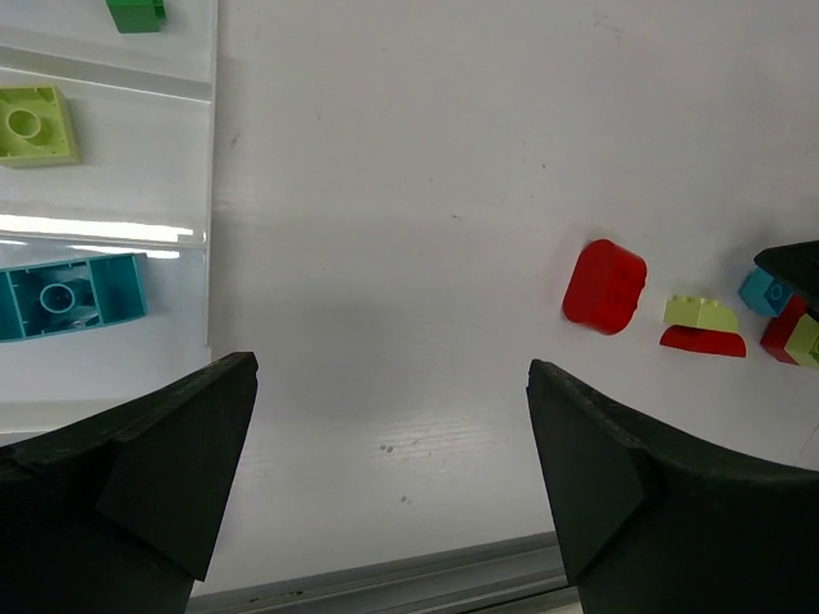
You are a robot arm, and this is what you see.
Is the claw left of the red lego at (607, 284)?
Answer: Yes.
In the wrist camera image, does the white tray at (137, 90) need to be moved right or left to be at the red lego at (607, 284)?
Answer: right
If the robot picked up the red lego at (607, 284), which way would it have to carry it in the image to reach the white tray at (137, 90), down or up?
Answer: up
